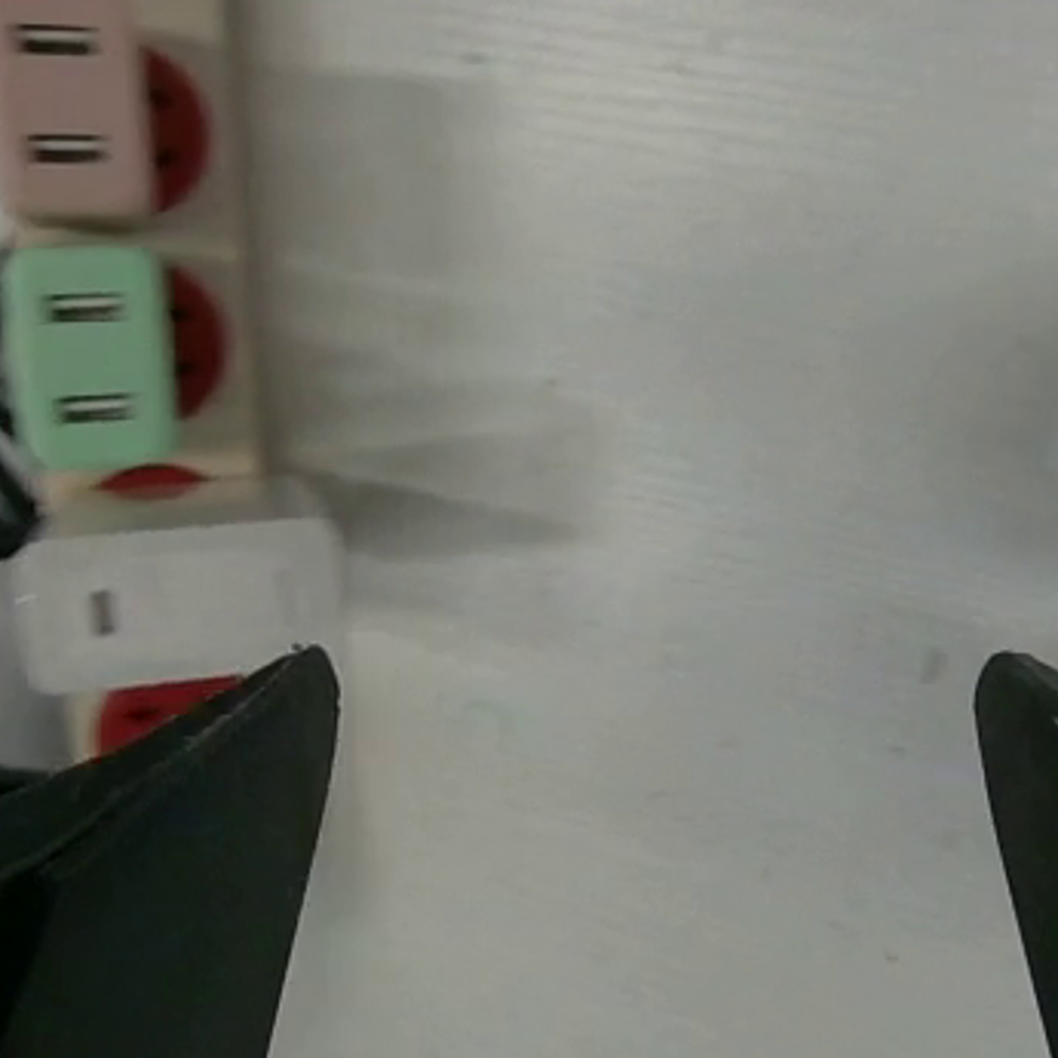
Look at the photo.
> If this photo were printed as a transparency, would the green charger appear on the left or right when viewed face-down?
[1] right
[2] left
1
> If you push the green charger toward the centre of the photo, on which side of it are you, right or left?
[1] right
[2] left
2
